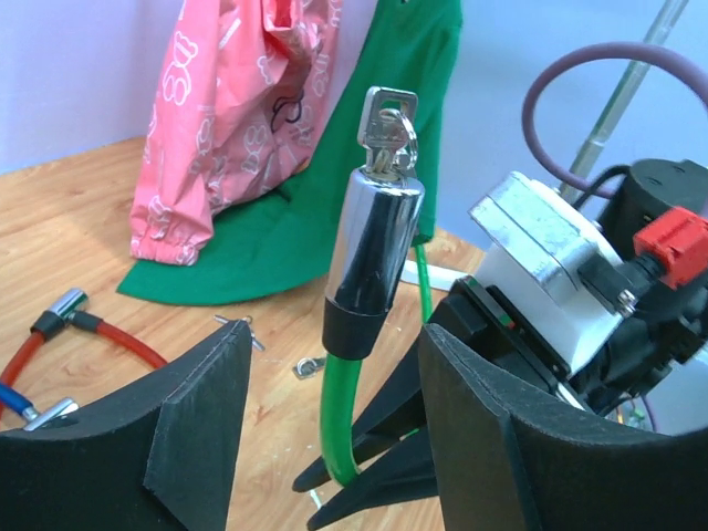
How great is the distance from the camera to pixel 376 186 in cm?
12.7

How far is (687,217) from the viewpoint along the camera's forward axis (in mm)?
165

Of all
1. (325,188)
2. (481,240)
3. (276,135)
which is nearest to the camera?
(325,188)

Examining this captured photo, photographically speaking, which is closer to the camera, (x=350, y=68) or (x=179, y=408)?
(x=179, y=408)

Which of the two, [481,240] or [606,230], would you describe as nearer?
[606,230]

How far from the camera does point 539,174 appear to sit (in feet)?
2.557

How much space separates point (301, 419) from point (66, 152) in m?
0.555

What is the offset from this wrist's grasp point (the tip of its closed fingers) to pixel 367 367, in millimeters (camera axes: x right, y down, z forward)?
(22, 97, 398)

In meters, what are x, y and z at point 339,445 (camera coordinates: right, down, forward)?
(-0.006, 0.068, 0.181)

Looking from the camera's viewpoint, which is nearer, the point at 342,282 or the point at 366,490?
the point at 342,282

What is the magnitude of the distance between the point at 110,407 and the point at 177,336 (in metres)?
0.455

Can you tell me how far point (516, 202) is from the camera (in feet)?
0.562

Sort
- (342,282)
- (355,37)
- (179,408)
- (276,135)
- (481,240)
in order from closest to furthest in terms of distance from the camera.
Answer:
(179,408), (342,282), (276,135), (355,37), (481,240)

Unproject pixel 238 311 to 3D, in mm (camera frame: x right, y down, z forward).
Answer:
(-137, 54, 559)

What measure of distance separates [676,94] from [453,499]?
2.467 feet

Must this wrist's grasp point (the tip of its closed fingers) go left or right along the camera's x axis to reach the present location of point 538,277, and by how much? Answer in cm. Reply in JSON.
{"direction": "right", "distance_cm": 6.8}

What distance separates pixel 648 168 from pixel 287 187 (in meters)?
0.565

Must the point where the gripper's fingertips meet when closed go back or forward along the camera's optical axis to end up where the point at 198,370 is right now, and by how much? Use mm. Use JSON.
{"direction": "back", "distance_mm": 49}

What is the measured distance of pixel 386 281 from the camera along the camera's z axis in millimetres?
138

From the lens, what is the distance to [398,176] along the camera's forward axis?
0.129 m

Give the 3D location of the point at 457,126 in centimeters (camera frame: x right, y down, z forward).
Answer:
(17.2, -23.2, 80.7)

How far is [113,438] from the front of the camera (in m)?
0.059

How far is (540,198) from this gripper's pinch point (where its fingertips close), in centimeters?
8.5

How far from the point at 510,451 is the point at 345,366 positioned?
8.8cm

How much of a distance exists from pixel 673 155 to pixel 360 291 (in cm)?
73.1

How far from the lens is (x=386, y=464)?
0.207 meters

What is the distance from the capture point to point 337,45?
0.695 metres
